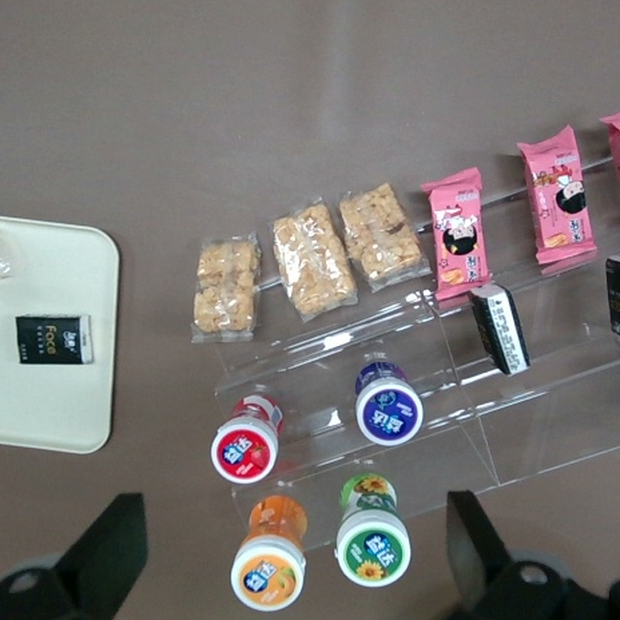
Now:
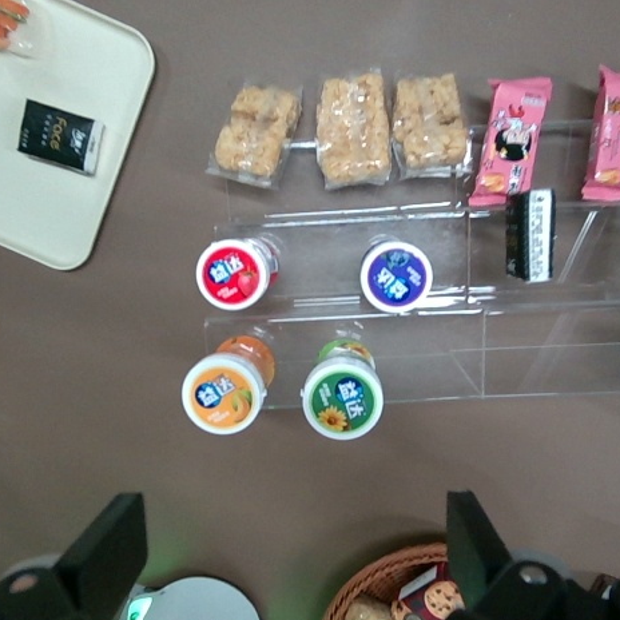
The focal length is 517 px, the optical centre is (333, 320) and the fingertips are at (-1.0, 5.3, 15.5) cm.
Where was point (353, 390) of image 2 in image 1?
[379, 542]
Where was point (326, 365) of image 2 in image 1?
[350, 526]
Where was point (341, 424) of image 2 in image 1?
[378, 573]
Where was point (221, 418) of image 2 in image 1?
[272, 597]
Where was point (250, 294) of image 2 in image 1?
[265, 465]
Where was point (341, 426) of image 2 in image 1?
[379, 575]
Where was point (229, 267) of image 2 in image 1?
[240, 448]
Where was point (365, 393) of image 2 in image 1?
[391, 542]
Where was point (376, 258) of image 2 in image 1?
[366, 403]
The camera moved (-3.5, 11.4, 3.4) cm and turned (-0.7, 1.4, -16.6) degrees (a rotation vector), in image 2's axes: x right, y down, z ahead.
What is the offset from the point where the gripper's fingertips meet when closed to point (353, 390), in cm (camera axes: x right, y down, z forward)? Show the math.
In image 1: (379, 542)
Lens distortion: small
Without the rotation = (379, 542) rotated by (0.7, -1.4, 16.6) degrees = (302, 537)
Parallax in y = 537 - 390 = 147 px
Pixels from centre = 537 - 320 = 217 px
Depth = (focal length * move down - pixels from centre * move ahead) / parallax = (517 * 11.4 - 217 * 3.4) / 147 = (5893.8 - 737.8) / 147 = 5156 / 147 = 35.1 cm
Right of the camera = (x - centre x) * depth / focal length = (353 - 333) * 35.1 / 517 = 1.4 cm
Down from the camera = (y - centre y) * depth / focal length = (390 - 320) * 35.1 / 517 = 4.8 cm
From the fingertips = (right, down, depth) - fingertips = (1.4, 4.8, 35.1) - (-1.0, 5.3, 15.5) = (2.4, -0.5, 19.6) cm
Between the fingers? no
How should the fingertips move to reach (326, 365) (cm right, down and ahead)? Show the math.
In image 1: (350, 526)
Lens distortion: small
Without the rotation = (350, 526) rotated by (0.7, -1.4, 16.6) degrees = (279, 513)
Parallax in y = 513 - 365 = 148 px
Pixels from centre = 513 - 320 = 193 px
Depth = (focal length * move down - pixels from centre * move ahead) / parallax = (517 * 11.4 - 193 * 3.4) / 148 = (5893.8 - 656.2) / 148 = 5237.6 / 148 = 35.4 cm
Right of the camera = (x - centre x) * depth / focal length = (326 - 333) * 35.4 / 517 = -0.5 cm
Down from the camera = (y - centre y) * depth / focal length = (365 - 320) * 35.4 / 517 = 3.1 cm
From the fingertips = (right, down, depth) - fingertips = (-0.5, 3.1, 35.4) - (-1.0, 5.3, 15.5) = (0.5, -2.2, 19.9) cm
Between the fingers? no
